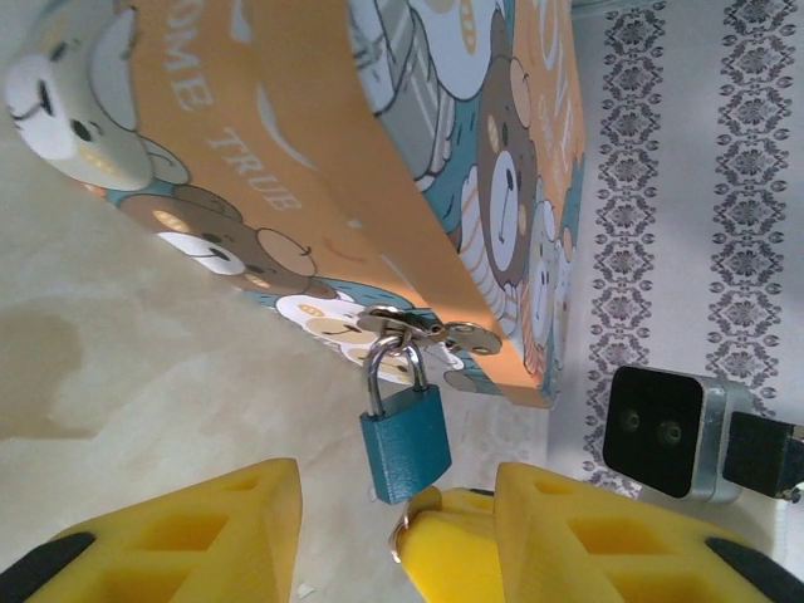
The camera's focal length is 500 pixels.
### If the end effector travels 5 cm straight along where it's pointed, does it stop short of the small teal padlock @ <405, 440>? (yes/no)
no

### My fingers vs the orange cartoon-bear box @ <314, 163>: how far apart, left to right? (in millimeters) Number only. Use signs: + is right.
-12

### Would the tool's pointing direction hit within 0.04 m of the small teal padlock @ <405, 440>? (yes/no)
yes

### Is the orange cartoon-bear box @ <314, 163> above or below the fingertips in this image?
above

